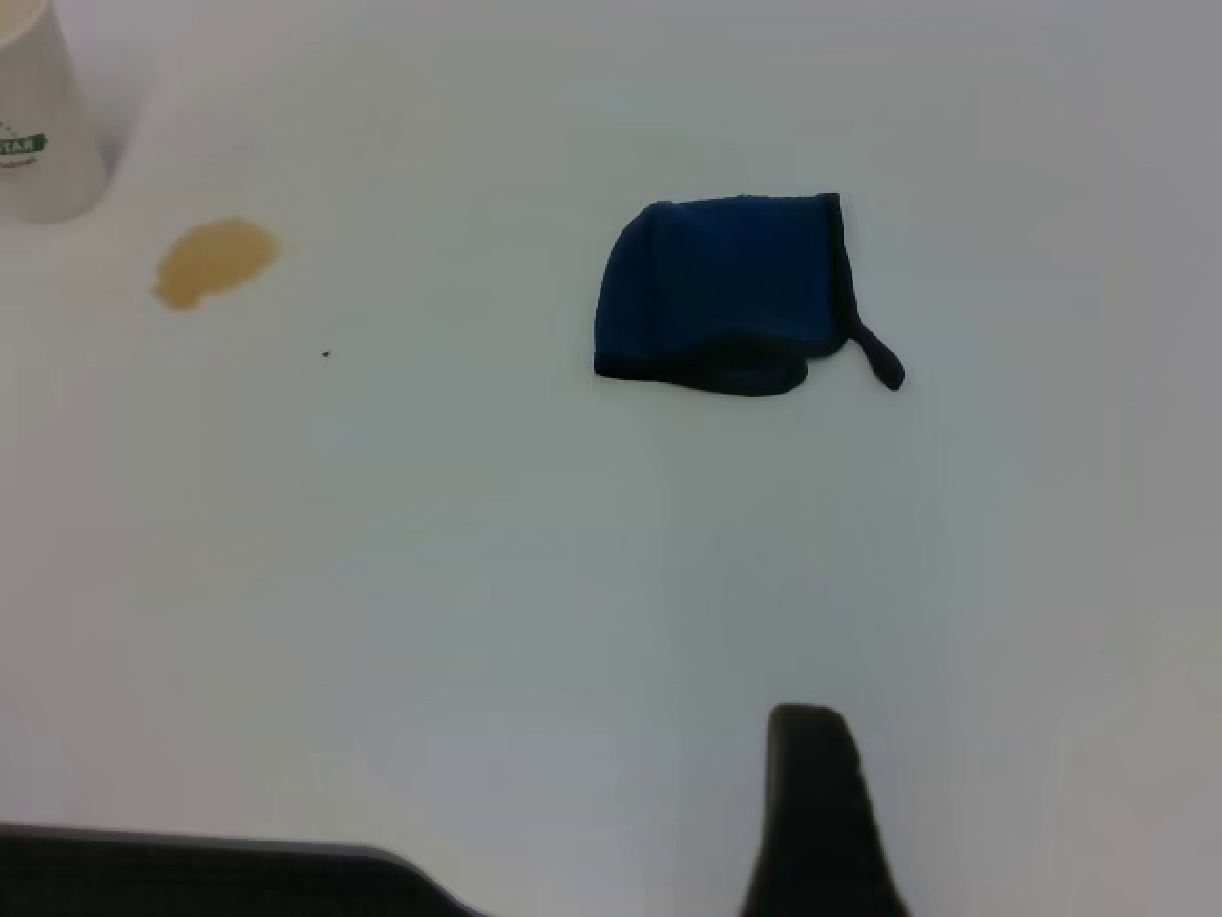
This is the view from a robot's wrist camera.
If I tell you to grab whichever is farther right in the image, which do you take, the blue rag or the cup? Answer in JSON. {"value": "the blue rag"}
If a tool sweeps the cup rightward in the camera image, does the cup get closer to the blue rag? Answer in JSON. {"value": "yes"}
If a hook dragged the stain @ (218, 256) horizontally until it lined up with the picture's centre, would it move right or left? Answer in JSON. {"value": "right"}
